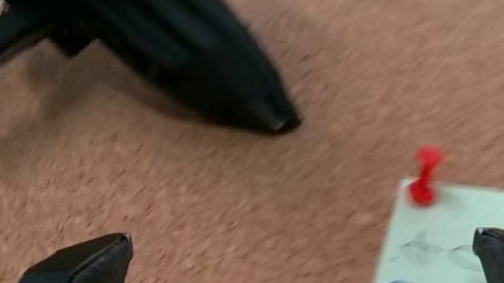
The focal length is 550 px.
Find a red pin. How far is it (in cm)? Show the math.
Position in the image: (423, 180)
Edge pixels: (419, 205), (430, 148)
Size in the image = √((430 - 419)² + (205 - 148)²) = 58 px
Real size ≈ 1.5 cm
Depth = focal length × real size / size in the image = 550 × 1.5 / 58 = 14.2 cm
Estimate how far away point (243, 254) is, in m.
0.13
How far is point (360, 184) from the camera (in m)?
0.14
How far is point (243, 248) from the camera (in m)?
0.14
